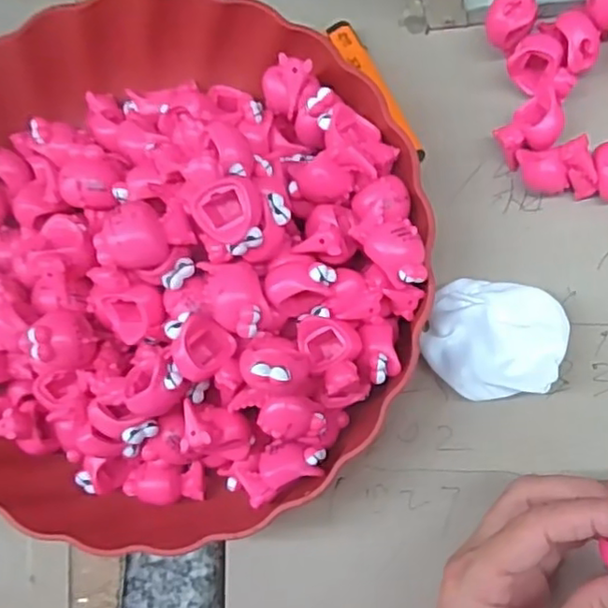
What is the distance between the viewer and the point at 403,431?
0.304 meters

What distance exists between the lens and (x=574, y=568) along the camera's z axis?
26.0 cm

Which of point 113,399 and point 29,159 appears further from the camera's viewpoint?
point 29,159

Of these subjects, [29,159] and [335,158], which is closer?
[335,158]

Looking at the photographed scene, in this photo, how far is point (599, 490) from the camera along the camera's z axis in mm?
223

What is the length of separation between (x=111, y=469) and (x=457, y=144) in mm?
231

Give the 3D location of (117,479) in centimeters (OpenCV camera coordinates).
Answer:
(-8.5, 8.7, 32.2)

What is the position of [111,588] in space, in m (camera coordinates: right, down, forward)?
(-0.094, 0.146, 0.329)

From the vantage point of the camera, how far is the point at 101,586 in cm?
33.1

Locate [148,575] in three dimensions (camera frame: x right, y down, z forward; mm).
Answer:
(-76, 140, 329)

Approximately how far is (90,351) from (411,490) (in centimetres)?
15.7

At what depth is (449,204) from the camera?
1.051ft

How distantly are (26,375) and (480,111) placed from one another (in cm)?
25.2

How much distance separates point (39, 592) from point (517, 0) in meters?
0.366

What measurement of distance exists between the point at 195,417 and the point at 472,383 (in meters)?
0.121

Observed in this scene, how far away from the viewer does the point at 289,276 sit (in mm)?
267

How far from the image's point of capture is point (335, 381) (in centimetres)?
26.2

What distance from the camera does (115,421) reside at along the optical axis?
288mm

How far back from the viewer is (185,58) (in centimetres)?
35.9

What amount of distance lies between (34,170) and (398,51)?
188mm
